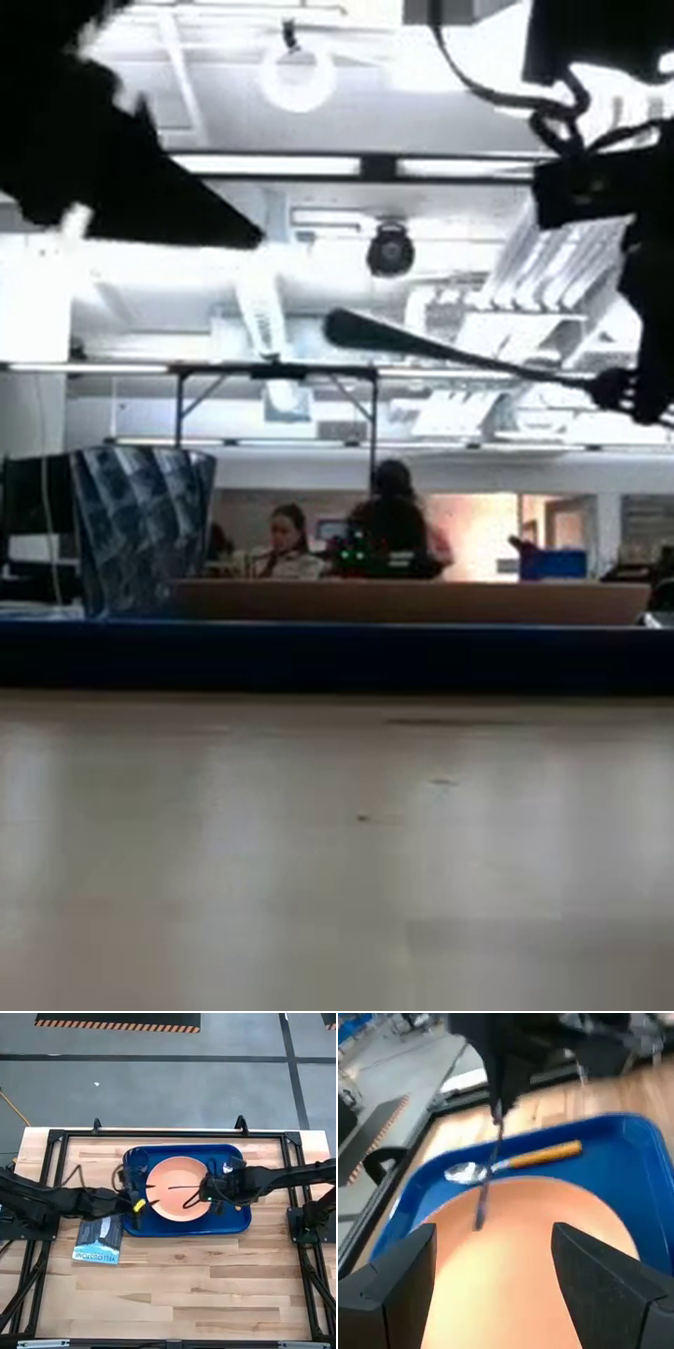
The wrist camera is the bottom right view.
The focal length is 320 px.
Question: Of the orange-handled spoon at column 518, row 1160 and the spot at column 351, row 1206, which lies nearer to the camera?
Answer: the orange-handled spoon at column 518, row 1160

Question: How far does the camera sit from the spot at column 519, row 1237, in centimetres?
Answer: 34.9 centimetres

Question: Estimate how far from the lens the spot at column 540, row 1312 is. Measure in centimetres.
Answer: 28.6 centimetres

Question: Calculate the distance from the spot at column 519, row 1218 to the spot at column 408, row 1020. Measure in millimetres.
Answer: 6149 millimetres

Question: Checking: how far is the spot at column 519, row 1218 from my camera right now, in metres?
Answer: 0.362 metres

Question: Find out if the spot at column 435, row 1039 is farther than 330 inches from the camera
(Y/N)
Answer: N

